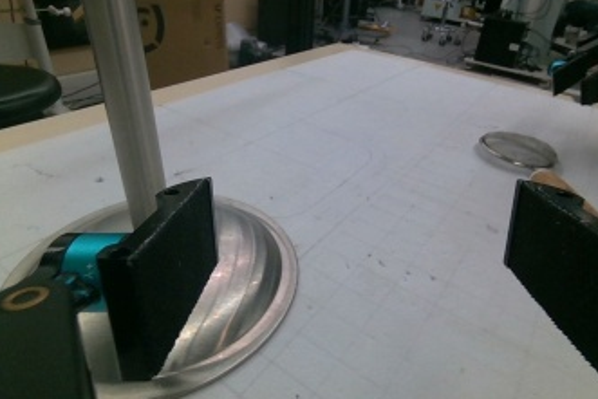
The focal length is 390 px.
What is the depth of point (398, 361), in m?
0.182
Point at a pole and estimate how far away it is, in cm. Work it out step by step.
Position in the image: (125, 102)
Endpoints: (105, 97), (149, 88)
Span in pixels = sqrt((149 - 105)**2 + (97 - 88)**2) = 45 px
True span ~ 1.7 cm
Depth = focal length * true span / span in pixels = 390 * 1.7 / 45 = 14.7 cm
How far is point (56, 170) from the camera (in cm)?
29.5
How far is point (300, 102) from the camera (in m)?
0.456
